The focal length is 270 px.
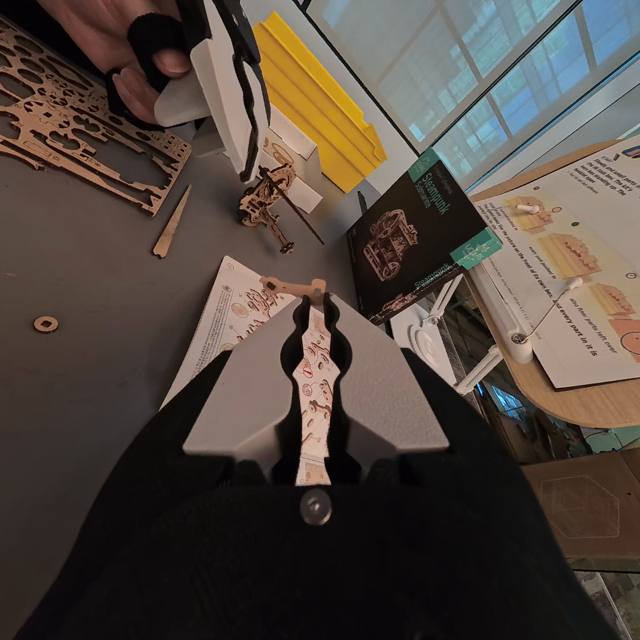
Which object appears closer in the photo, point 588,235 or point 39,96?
point 39,96

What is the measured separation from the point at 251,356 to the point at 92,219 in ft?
0.590

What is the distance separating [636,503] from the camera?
159.9 cm

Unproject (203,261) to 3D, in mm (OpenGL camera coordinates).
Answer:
(-99, 50, -229)

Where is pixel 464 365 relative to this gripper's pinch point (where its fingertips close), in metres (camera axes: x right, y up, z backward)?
(1.536, -0.492, -2.691)

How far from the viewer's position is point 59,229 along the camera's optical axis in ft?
0.545

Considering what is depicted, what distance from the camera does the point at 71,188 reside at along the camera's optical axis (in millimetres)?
184

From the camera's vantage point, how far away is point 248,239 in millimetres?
284

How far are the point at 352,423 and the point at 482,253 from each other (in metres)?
0.268

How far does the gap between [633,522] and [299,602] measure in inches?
104.72

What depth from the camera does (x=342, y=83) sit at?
2287 mm

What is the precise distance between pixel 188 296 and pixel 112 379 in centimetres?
7.7

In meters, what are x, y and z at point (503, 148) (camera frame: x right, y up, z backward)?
(1.907, 1.786, -2.796)

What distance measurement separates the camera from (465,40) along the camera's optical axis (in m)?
2.172

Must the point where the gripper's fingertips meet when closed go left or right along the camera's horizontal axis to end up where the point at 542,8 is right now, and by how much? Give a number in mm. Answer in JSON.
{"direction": "right", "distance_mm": 1699}

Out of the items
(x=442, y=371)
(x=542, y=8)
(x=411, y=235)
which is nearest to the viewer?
(x=411, y=235)

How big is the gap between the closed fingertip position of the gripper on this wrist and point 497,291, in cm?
22.9

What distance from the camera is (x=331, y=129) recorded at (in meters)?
0.474

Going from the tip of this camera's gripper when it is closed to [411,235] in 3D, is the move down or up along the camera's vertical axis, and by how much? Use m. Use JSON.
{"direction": "up", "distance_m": 0.092}

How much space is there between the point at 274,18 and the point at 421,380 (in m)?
0.718

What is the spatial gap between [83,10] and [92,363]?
0.742 ft

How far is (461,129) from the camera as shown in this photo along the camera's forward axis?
2.660 m

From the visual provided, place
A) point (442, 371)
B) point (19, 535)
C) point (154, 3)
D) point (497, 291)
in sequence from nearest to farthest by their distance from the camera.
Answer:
point (19, 535) < point (154, 3) < point (497, 291) < point (442, 371)

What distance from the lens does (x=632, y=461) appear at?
5.501ft

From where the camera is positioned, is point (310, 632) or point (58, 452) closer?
point (310, 632)

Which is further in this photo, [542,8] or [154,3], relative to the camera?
[542,8]

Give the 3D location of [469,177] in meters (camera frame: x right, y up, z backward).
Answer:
(1.675, 1.604, -3.016)
